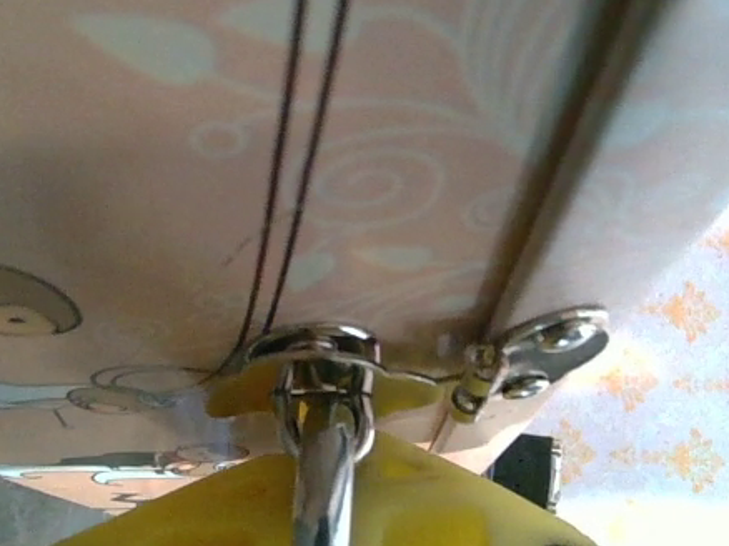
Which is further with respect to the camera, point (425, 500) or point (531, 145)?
point (425, 500)

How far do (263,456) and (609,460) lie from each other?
25.47 inches

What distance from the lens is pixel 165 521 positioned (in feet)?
0.231

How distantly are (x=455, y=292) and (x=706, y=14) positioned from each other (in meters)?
0.032

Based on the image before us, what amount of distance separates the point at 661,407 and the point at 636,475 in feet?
0.231

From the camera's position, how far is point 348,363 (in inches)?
2.60

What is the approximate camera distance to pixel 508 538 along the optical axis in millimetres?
67

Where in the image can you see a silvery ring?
(322,345)

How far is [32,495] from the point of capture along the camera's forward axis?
17.8cm

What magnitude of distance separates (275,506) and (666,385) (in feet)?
2.214

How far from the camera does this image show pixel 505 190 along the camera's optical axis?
2.04 inches

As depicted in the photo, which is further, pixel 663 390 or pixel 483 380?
pixel 663 390

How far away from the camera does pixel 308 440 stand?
62 millimetres

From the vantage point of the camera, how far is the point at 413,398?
81mm

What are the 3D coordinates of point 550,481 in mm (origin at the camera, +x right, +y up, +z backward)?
(54, -61, -201)

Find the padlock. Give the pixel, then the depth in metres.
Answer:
(327, 538), 0.054 metres

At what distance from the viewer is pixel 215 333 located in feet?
0.217

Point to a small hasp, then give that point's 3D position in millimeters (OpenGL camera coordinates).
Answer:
[538,342], at (17, -7, -68)

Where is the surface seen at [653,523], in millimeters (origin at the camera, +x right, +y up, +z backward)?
(273, -237, -654)

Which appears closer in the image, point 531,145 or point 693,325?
point 531,145
